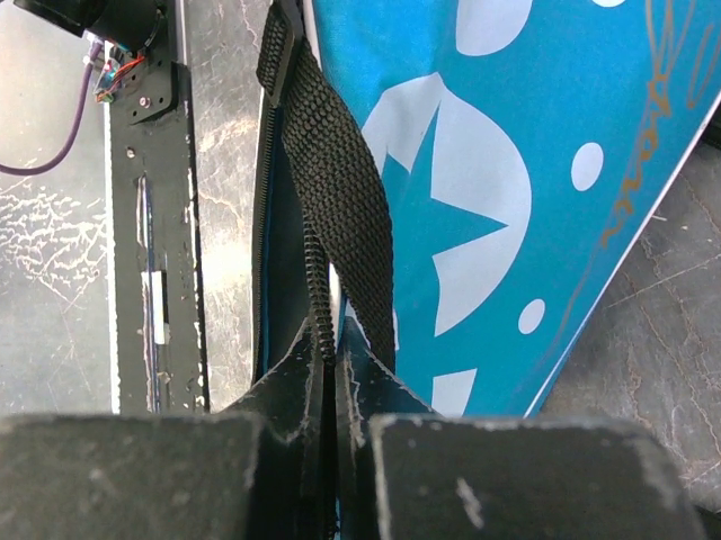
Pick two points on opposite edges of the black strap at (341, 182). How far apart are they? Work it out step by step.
Physical span ≈ 1.8 cm
Edges: (298, 196), (376, 171)
Span in the image = √((376 − 298)² + (196 − 171)²) = 82 px
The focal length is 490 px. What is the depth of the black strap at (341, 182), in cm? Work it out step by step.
Distance = focal length × physical span ÷ span in the image = 490 × 1.8 ÷ 82 = 10.8 cm
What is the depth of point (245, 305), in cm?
41.1
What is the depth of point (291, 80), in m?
0.109
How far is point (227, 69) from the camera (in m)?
0.444
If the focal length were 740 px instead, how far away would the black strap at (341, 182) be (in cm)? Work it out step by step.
Distance = focal length × physical span ÷ span in the image = 740 × 1.8 ÷ 82 = 16.2 cm
